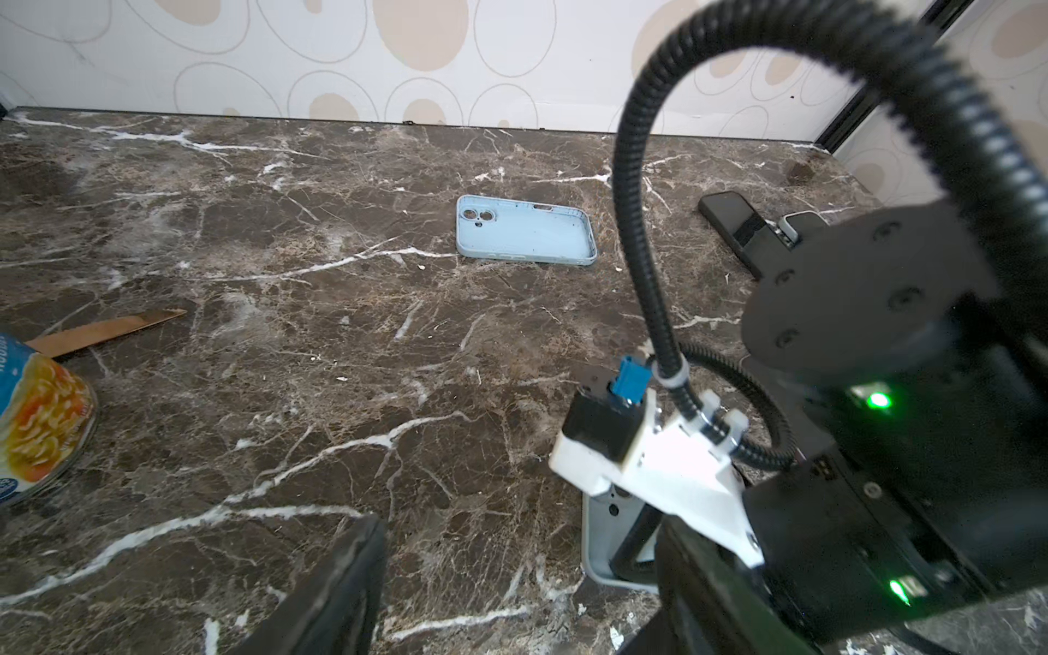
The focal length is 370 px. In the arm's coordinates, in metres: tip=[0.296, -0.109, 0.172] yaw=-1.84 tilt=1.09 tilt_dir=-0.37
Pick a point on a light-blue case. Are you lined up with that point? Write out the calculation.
Light-blue case: pixel (518, 230)
Spot straight below the gripper: (466, 579)
Error right in the picture: about 0.034 m
Error up in the picture: about 0.295 m
Picture right, in the arm's axes = (cos(yaw), sin(yaw)) = (cos(-1.84), sin(-1.84)) = (-0.266, -0.964)
Picture up, in the arm's axes = (-sin(yaw), cos(yaw)) = (0.964, -0.266)
Move = error right * picture right + error up * picture up = 0.034 * (-0.266, -0.964) + 0.295 * (0.964, -0.266) = (0.275, -0.111) m
Target = tip + move = (0.296, -0.109) + (0.275, -0.111) = (0.571, -0.220) m
Distance to move = sqrt(0.275^2 + (-0.111)^2) = 0.297 m
Lined up (within 0.02 m)? 0.297 >= 0.02, so no
